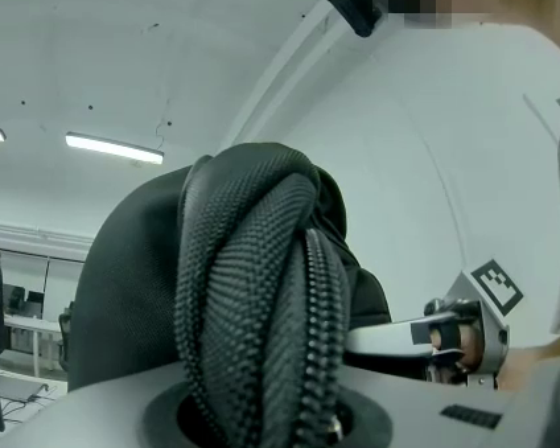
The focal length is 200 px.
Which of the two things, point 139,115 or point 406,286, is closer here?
point 406,286

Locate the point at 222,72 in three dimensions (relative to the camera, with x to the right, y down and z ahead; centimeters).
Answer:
(-53.1, -157.1, 177.1)

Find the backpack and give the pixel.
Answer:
[135,274]

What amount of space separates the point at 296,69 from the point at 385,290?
5.052 ft

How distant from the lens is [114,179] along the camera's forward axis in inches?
100.46

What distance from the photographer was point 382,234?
95.4 centimetres

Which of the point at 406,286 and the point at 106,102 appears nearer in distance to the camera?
the point at 406,286

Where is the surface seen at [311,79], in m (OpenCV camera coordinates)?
(0.310, -1.327, 1.685)

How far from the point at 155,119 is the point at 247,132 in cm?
130.1

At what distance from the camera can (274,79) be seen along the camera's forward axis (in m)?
1.402

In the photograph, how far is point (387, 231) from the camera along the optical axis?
0.933 metres

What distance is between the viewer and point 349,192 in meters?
1.180

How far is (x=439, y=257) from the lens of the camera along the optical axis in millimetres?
713

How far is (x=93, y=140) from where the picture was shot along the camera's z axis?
1.517 meters

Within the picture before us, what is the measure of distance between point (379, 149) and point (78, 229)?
147.53 inches

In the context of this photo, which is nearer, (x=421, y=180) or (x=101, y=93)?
(x=421, y=180)

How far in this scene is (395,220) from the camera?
913mm

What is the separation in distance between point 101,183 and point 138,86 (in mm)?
1768
